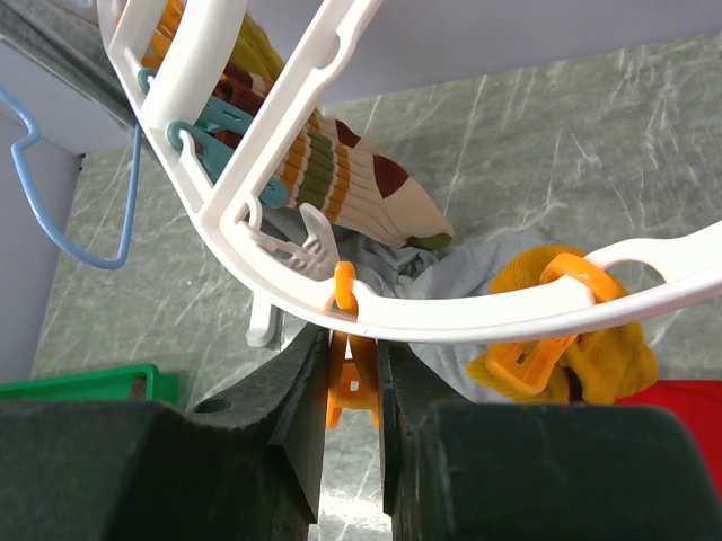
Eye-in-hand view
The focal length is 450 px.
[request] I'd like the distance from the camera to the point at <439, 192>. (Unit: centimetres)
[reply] The point at <439, 192> sits about 57.1 centimetres away.
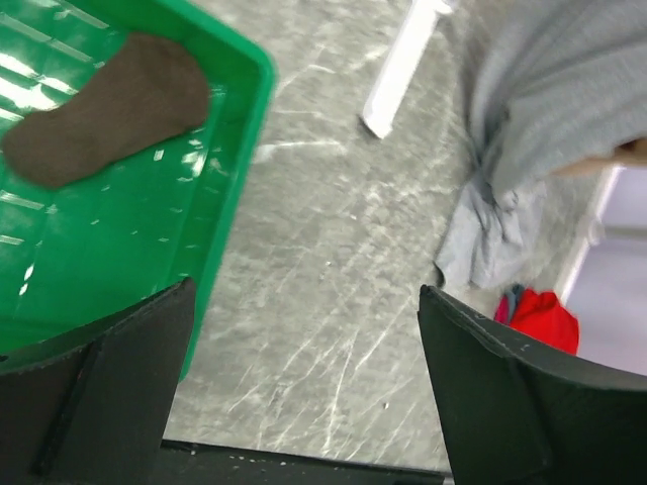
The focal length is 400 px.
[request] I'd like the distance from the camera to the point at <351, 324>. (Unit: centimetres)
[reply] The point at <351, 324> sits about 44.2 centimetres away.
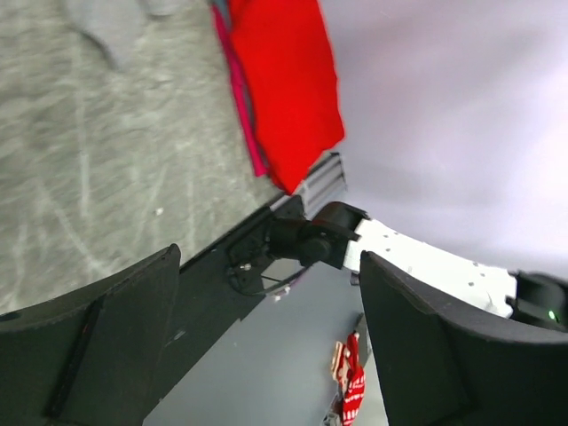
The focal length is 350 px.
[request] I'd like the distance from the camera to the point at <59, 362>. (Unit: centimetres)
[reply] The point at <59, 362> sits about 7.1 centimetres away.
